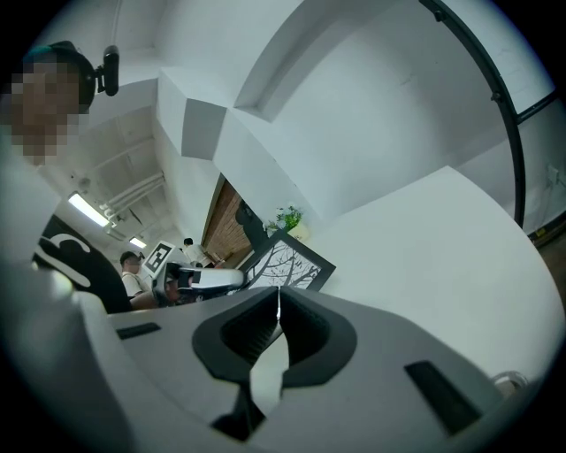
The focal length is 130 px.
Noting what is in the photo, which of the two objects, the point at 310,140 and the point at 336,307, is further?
the point at 310,140

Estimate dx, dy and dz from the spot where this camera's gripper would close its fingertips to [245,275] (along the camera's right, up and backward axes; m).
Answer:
(-0.049, -0.025, -0.082)

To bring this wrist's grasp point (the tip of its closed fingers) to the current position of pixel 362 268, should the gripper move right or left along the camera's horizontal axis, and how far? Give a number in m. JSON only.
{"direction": "right", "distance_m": 0.172}

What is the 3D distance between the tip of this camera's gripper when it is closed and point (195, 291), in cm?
14.9

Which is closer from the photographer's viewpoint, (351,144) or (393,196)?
(393,196)

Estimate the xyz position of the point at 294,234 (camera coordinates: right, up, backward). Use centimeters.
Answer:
(4.8, -4.4, -56.5)

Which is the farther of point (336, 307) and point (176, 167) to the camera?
point (176, 167)

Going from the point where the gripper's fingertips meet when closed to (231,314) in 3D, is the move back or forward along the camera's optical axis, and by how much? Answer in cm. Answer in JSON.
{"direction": "back", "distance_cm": 4.5}

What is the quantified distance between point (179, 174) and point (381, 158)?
2120mm

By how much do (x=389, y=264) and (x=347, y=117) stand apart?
0.574 metres

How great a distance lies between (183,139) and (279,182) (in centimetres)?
63.5

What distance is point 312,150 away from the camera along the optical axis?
609 mm

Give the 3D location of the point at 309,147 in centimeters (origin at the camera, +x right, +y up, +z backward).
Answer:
(13.5, 37.9, -60.7)

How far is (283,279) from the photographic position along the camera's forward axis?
0.176 m

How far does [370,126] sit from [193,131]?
864mm

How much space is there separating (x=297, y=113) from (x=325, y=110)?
136 mm

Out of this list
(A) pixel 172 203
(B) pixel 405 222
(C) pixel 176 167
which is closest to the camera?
(B) pixel 405 222

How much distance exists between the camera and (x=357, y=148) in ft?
1.610

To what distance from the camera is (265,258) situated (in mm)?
200

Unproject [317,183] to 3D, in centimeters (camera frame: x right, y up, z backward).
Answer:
(18.0, 20.5, -65.8)

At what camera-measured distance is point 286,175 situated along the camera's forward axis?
56.7 centimetres

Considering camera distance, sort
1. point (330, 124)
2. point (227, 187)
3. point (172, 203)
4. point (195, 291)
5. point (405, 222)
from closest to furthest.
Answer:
point (195, 291) < point (405, 222) < point (330, 124) < point (227, 187) < point (172, 203)

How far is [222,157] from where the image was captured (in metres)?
0.731

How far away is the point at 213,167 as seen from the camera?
97.7 centimetres

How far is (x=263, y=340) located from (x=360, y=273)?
0.765ft

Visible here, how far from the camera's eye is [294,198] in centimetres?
61.2

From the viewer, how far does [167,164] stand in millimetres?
1608
